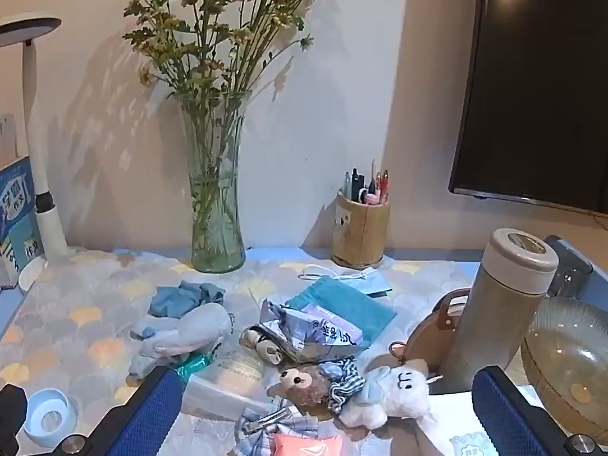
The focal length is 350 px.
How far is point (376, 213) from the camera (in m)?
0.532
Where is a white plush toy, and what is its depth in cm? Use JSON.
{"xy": [393, 392], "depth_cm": 30.4}
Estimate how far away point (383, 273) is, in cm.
56.5
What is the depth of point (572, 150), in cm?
49.9
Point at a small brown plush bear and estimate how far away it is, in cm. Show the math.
Pixel: (306, 387)
Edges: (297, 367), (301, 408)
Span in pixels = sqrt((301 - 297)**2 + (408 - 367)**2) = 41 px
Actual span ~ 4.0 cm
Depth = focal length * actual span / span in pixels = 350 * 4.0 / 41 = 34.1 cm
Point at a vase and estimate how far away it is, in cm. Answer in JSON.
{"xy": [213, 131], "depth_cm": 44.2}
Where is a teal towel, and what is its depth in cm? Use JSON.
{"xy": [334, 296], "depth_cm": 47.5}
